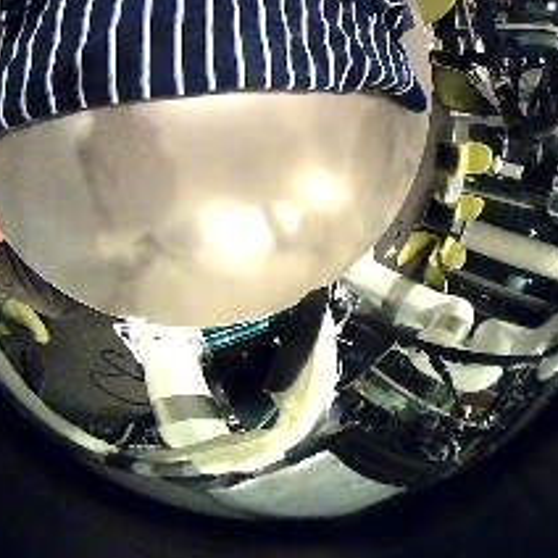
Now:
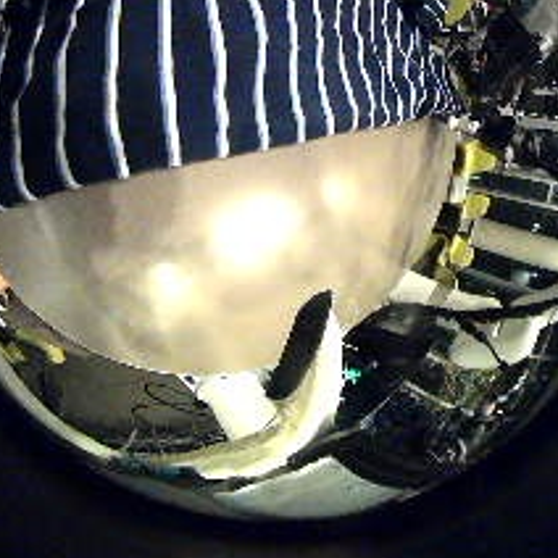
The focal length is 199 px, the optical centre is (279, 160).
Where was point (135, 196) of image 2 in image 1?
[64, 132]
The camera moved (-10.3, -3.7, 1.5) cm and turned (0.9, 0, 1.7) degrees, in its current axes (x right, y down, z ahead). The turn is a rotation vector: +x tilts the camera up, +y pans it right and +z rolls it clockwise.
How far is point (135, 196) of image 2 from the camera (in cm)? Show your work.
Same point in image 1: (64, 132)
Lens distortion: too large to triangulate
Depth ≈ 9.9 cm
